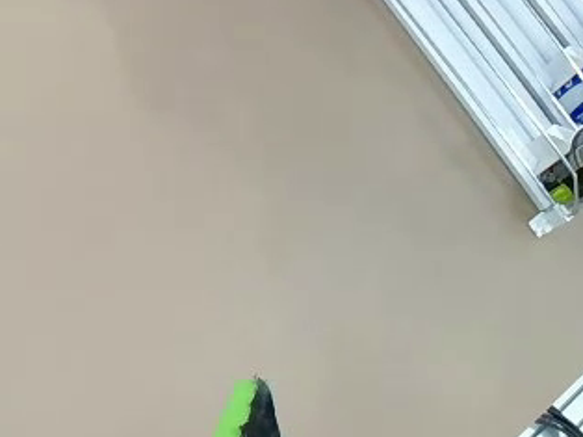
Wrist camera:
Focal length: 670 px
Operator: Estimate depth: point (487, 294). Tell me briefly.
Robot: Seen from the camera, point (487, 294) lies at a depth of 55.4cm.
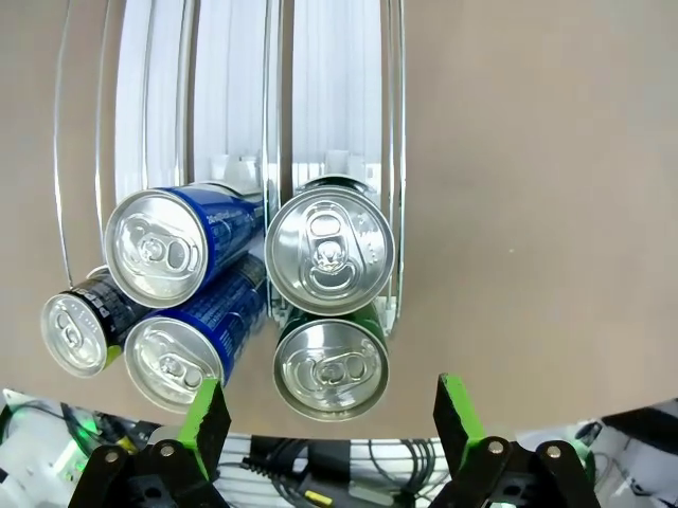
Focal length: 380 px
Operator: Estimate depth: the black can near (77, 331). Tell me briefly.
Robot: Seen from the camera, the black can near (77, 331) lies at a depth of 17.7cm.
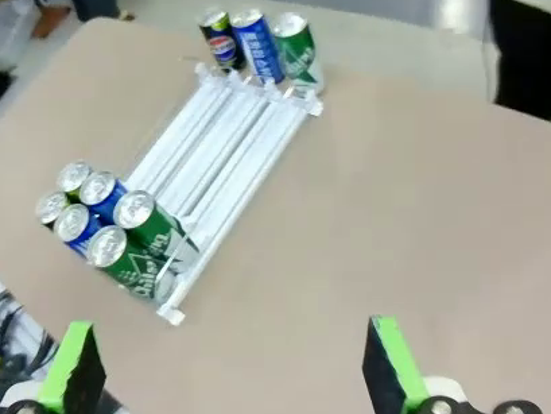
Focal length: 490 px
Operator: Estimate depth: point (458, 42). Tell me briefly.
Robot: Seen from the camera, point (458, 42) lies at a depth of 188.3cm.
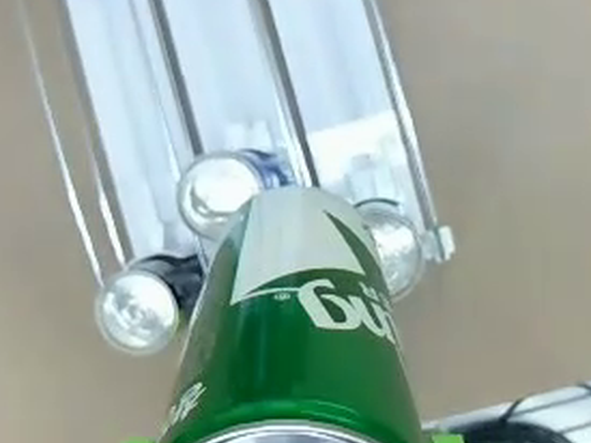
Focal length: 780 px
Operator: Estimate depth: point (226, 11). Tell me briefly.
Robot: Seen from the camera, point (226, 11) lies at a depth of 55.6cm.
